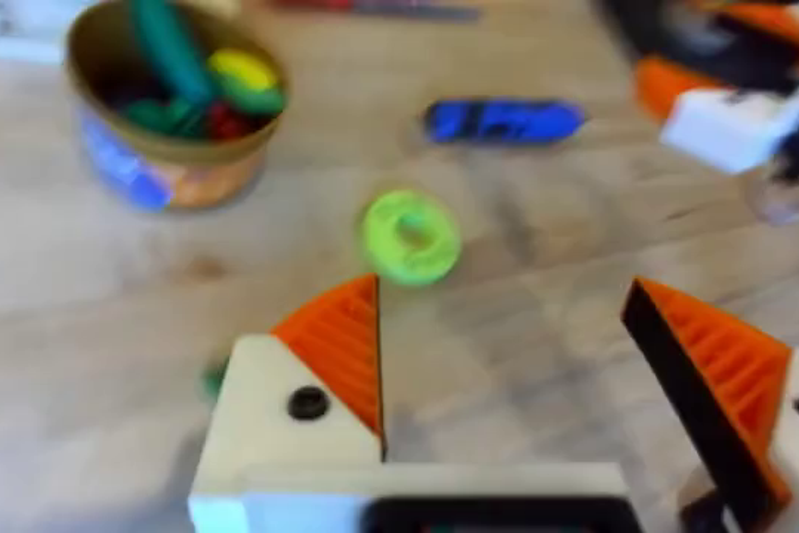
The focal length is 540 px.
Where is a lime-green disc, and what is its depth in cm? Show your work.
Position in the image: (407, 228)
Edges: (364, 215), (455, 261)
Apparent size = sqrt((455 - 364)^2 + (261 - 215)^2) = 102 px
Actual size ≈ 9.0 cm
Depth = focal length * actual size / apparent size = 540 * 9.0 / 102 = 47.6 cm
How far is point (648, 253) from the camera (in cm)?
61.8
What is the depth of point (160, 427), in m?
0.342
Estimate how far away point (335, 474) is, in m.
0.096
